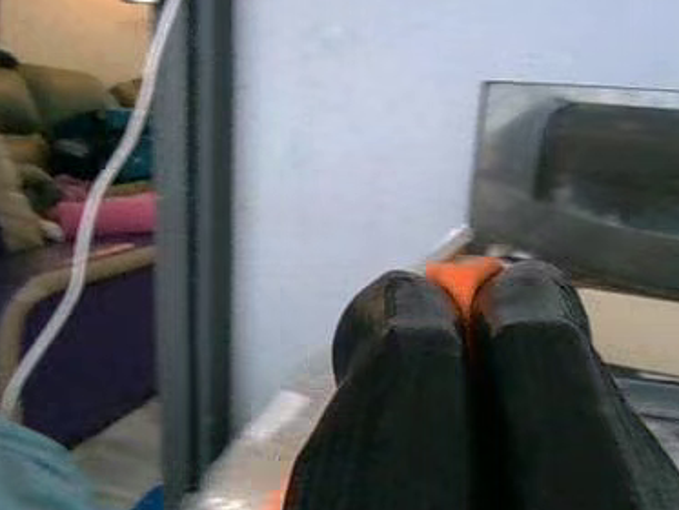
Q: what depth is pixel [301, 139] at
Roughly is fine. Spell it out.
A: Eight hundred fifty-two millimetres.
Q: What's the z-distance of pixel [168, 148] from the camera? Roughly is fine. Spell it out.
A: Eight hundred fifty-one millimetres.
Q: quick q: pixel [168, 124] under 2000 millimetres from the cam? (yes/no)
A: Yes.
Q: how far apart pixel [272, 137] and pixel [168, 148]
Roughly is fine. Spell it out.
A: One hundred seventeen millimetres.
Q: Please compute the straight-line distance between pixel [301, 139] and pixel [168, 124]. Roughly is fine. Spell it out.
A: One hundred forty-nine millimetres.
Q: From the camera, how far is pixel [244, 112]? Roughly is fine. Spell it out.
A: Eight hundred seventy-two millimetres.
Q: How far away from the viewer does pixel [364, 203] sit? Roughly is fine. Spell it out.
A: Eight hundred twenty-nine millimetres.
